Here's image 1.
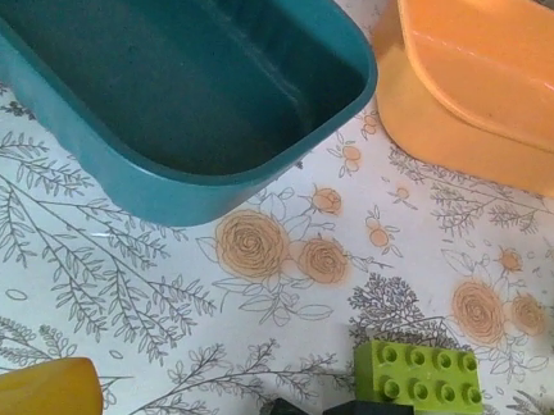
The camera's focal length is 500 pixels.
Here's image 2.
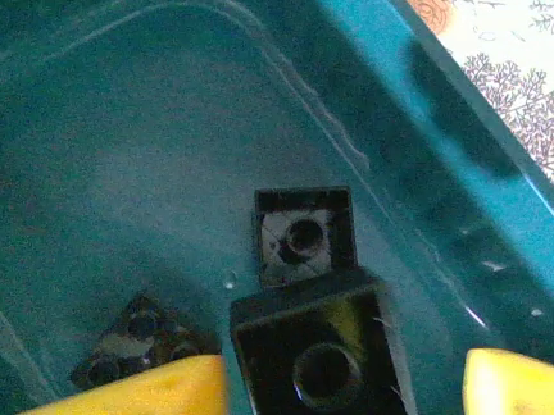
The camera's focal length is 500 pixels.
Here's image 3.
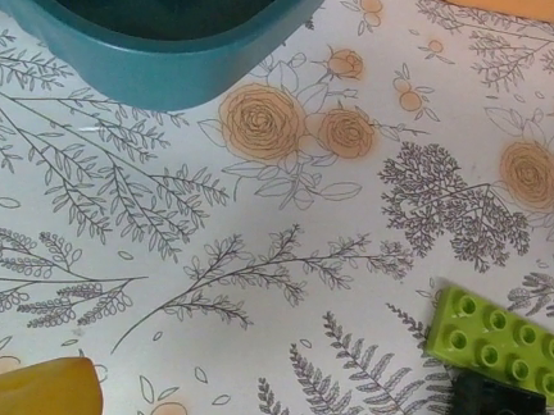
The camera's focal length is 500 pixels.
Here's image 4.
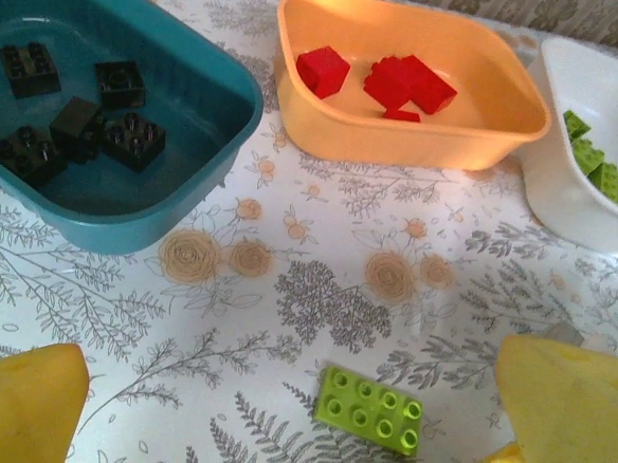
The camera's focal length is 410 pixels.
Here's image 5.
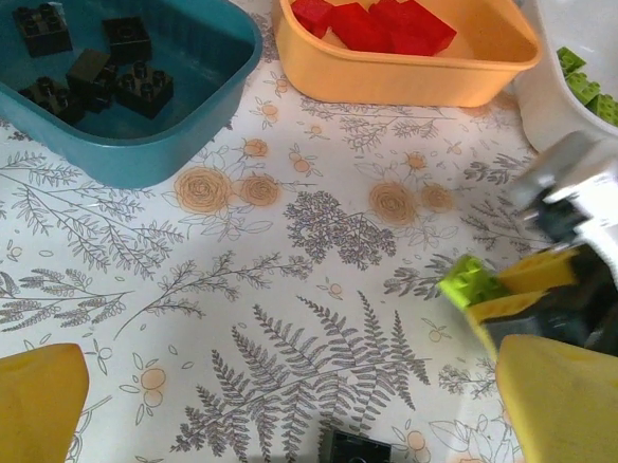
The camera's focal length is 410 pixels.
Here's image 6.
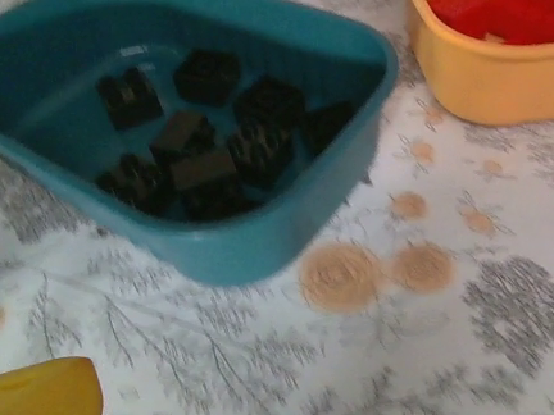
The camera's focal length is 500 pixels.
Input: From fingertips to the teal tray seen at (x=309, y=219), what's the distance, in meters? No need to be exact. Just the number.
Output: 0.14
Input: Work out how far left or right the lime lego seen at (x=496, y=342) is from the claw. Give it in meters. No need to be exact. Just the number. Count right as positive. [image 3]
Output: +0.07
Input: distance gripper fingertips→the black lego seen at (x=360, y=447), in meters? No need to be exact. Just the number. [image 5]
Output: 0.15
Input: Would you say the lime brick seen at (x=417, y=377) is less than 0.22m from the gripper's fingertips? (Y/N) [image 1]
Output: Y
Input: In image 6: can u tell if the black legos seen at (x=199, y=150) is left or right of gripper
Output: left
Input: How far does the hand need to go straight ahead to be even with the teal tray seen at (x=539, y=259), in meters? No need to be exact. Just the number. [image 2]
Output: 0.06
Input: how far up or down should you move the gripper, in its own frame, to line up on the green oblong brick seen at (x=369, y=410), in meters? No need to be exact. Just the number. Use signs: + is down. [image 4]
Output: +0.14
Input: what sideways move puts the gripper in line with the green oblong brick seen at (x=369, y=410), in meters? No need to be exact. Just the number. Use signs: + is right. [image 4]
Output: +0.05
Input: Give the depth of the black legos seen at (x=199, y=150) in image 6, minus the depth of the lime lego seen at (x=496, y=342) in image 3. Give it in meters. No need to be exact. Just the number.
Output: 0.05
